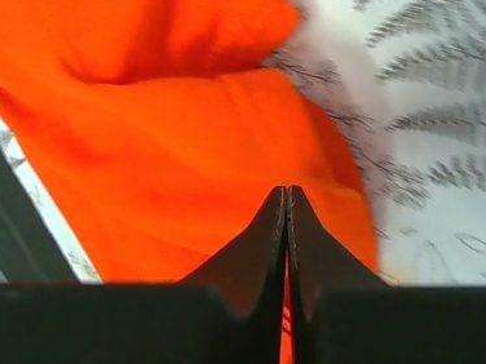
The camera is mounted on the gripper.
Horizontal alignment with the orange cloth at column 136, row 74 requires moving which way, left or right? Left
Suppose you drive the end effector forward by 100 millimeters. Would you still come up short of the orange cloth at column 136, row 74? No
